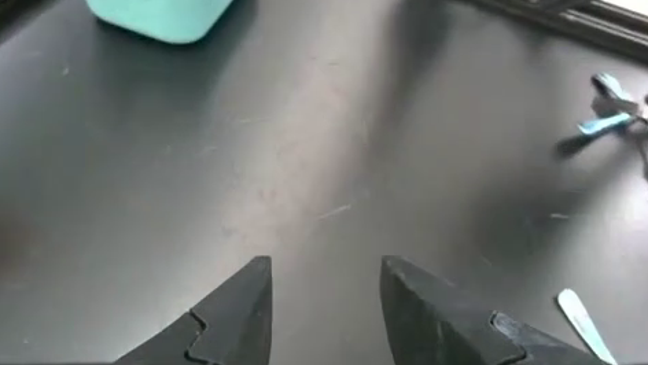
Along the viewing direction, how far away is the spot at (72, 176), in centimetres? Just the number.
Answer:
31.1
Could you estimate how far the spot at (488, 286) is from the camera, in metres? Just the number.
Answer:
0.331
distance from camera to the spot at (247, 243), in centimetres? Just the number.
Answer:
31.0
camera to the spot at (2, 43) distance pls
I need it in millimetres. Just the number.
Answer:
372
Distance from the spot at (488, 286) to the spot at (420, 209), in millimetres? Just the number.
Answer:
75
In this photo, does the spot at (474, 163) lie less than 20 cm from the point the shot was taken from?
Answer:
Nope
